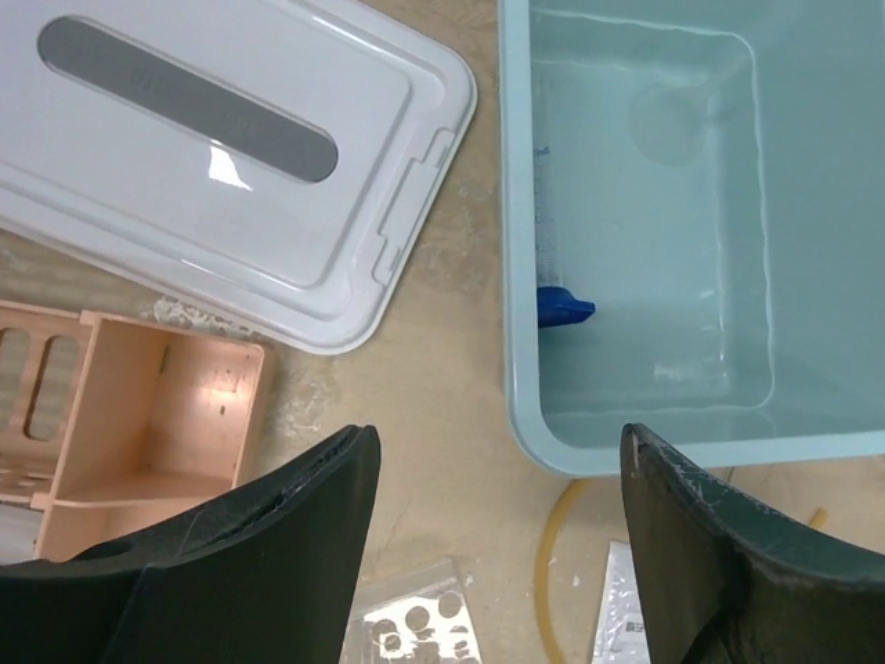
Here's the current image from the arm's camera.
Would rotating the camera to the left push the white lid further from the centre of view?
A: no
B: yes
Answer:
A
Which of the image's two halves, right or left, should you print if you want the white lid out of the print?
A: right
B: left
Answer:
A
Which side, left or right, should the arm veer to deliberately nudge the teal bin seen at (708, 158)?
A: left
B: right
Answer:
B
